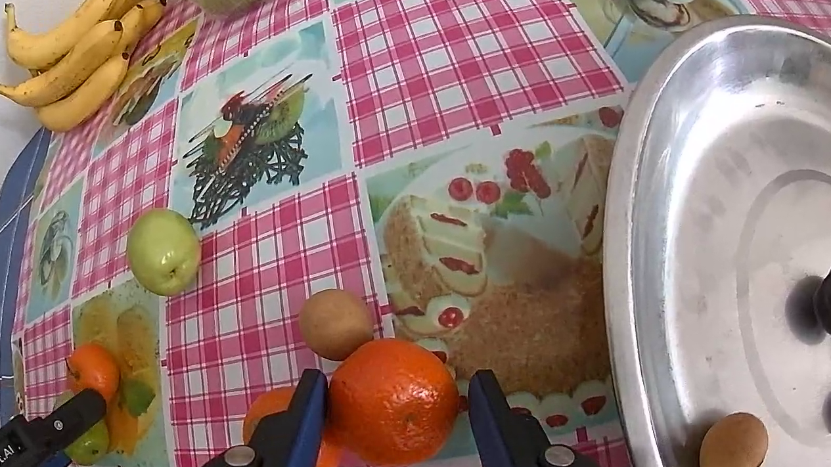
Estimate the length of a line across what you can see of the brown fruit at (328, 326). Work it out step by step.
Real size ≈ 2.5 cm
Endpoints: (306, 343), (363, 301)
Apparent size = √((363 - 306)² + (343 - 301)²) = 71 px
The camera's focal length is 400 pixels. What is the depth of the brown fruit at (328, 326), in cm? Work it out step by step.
Distance = focal length × real size / apparent size = 400 × 2.5 / 71 = 14.1 cm
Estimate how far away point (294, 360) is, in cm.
15.8
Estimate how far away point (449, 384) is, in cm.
11.6
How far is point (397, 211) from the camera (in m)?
0.158
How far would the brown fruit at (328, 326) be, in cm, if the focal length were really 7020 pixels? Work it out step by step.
Distance = focal length × real size / apparent size = 7020 × 2.5 / 71 = 247.2 cm
